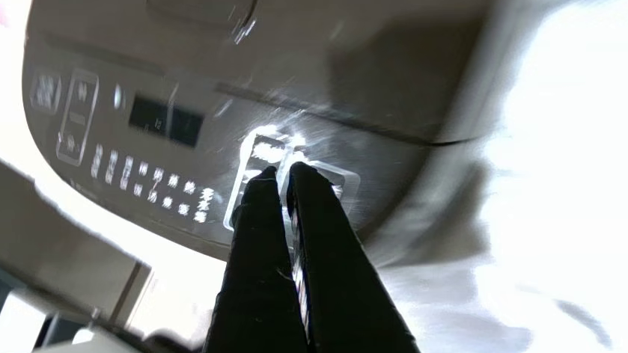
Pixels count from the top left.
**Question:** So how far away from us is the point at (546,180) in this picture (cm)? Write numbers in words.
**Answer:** Thirty-five centimetres

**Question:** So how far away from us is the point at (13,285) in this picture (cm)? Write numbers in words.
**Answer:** Forty-five centimetres

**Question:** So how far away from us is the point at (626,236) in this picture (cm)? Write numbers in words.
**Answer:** Thirty-three centimetres

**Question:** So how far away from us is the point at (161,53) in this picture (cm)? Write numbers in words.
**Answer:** Twenty-four centimetres

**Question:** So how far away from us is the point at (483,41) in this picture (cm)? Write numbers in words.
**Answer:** Twenty centimetres

